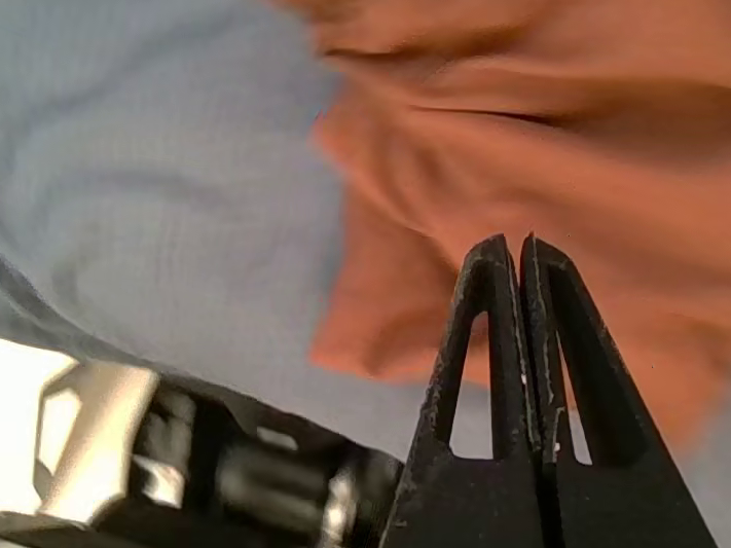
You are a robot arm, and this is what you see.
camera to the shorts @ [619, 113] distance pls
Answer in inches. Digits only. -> 8.6
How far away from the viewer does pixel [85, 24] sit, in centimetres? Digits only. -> 28.7
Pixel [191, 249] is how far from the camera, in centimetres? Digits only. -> 30.6
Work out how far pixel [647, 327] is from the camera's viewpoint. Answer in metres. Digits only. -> 0.231
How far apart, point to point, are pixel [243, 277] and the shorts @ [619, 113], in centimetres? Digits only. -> 17.5
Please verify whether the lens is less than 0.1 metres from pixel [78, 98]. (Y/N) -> N.
